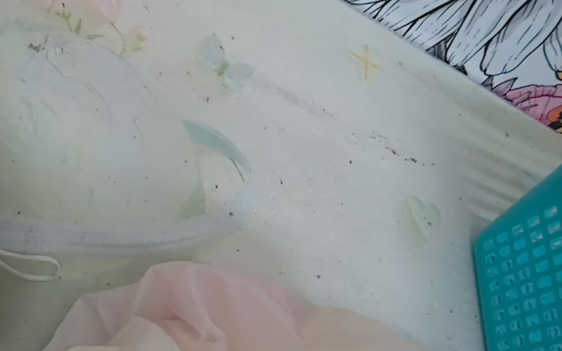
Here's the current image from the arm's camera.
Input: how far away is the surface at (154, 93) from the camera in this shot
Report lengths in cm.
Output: I'd say 31.7 centimetres.
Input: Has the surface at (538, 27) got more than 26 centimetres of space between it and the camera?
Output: yes
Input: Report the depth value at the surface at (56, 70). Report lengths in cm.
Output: Estimated at 28.2 centimetres.
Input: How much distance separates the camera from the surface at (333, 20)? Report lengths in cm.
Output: 46.6 centimetres or so.
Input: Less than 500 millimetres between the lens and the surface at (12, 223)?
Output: yes
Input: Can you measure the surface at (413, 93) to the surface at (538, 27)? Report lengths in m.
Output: Looks like 0.139 metres.
